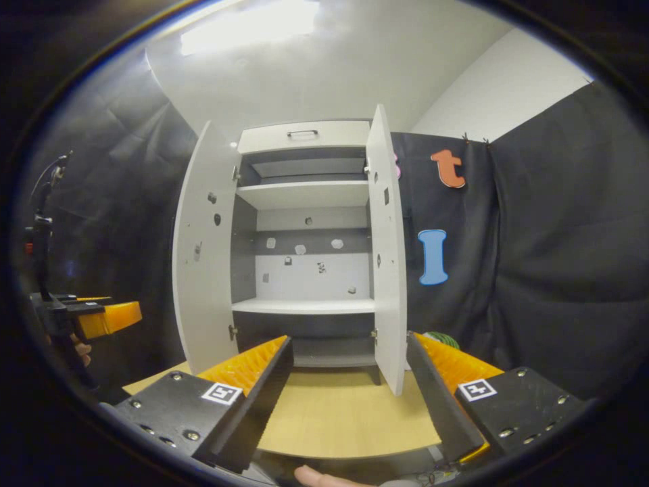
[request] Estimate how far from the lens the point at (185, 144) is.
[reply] Approximately 90.1 cm
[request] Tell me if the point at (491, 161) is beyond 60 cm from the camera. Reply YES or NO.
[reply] YES
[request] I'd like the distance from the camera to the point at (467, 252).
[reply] Approximately 98.9 cm
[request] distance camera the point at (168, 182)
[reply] Approximately 95.6 cm
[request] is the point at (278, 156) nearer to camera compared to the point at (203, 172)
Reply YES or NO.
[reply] NO
